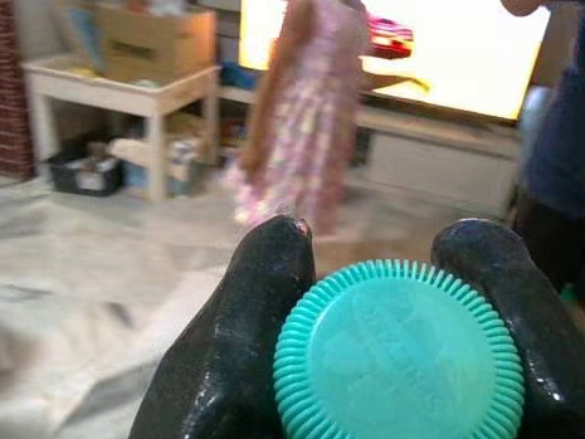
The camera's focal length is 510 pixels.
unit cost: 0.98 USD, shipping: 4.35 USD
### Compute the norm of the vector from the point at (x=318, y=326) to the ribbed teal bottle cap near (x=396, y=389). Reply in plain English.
roughly 1.3 centimeters

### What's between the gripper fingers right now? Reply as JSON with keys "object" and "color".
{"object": "ribbed cap", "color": "teal"}

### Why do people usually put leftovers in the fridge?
The cold slows bacteria growth, so the food stays safe to eat for longer.

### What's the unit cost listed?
The unit cost is 0.98 USD.

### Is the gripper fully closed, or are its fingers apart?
The fingers are apart, so it isn't fully closed.

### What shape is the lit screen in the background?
It looks rectangular.

